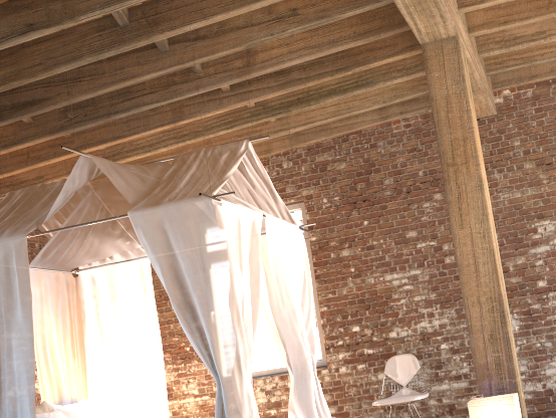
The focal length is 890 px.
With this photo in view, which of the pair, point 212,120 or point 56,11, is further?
point 212,120

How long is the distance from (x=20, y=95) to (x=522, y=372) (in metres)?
5.24

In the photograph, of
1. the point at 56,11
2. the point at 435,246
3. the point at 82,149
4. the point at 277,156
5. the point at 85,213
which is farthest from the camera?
the point at 277,156

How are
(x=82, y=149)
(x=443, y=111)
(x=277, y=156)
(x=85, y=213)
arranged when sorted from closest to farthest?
(x=443, y=111)
(x=85, y=213)
(x=82, y=149)
(x=277, y=156)

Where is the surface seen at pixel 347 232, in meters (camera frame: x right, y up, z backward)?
(0.74, -0.25, -9.32)

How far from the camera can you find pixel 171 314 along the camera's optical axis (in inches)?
390

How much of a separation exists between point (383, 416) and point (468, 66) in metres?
3.73

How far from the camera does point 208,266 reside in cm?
597

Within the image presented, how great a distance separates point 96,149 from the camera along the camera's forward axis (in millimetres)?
8444

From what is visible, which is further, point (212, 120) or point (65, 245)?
point (212, 120)

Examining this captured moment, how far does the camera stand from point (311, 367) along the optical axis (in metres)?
7.23

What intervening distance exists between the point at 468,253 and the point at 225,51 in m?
2.35

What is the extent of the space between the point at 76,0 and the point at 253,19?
139 cm

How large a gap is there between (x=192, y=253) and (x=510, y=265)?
395 centimetres

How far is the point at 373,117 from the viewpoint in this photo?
9334 millimetres

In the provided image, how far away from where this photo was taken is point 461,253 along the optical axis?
626 cm

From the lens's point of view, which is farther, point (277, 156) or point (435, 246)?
point (277, 156)

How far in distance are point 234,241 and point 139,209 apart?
68 cm

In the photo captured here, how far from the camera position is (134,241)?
26.1ft

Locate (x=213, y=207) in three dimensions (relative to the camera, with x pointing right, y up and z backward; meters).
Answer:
(-0.43, 0.01, -5.98)

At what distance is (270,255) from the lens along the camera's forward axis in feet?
22.7

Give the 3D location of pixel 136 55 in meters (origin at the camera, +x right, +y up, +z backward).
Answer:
(-1.07, 1.17, -6.98)

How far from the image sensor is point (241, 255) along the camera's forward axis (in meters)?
6.23
